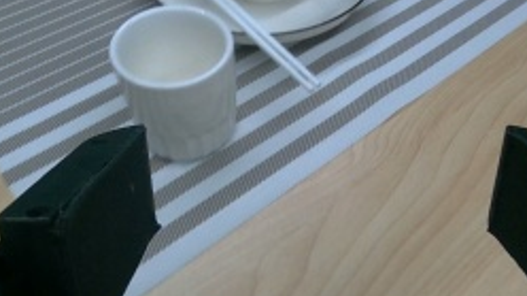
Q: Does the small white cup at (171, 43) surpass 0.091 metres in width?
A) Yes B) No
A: B
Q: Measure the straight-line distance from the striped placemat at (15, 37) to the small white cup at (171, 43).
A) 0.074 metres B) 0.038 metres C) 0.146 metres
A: C
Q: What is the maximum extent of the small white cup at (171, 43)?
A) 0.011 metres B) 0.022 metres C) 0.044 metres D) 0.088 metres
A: D
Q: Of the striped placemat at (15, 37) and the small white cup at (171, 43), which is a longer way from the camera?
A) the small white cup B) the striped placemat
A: B
